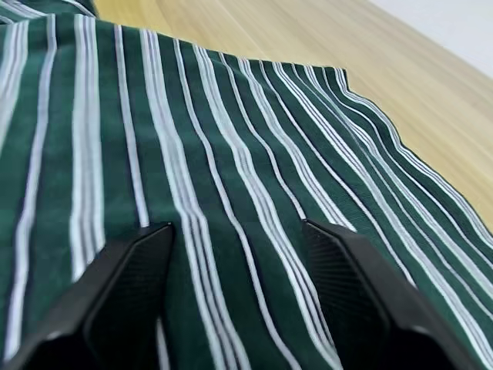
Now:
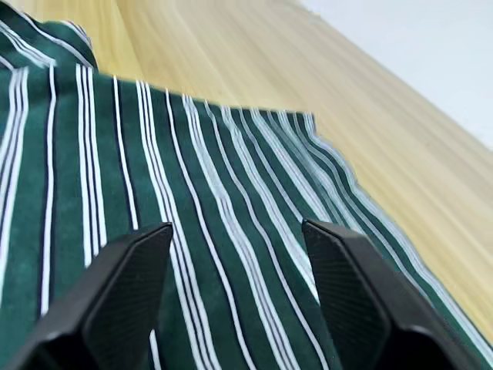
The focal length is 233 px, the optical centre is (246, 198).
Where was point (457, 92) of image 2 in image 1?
out of view
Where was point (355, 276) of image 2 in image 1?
on the gripper
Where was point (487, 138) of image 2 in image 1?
out of view
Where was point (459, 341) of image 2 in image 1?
on the gripper
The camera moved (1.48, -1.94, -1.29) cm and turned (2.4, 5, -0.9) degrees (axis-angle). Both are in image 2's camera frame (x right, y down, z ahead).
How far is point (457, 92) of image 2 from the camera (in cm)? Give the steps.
Same point in image 1: out of view, so can't triangulate
Depth ~ 41.9 cm
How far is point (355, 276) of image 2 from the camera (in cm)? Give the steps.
Same point in image 1: it moves with the camera, so can't triangulate
Depth ~ 6.0 cm
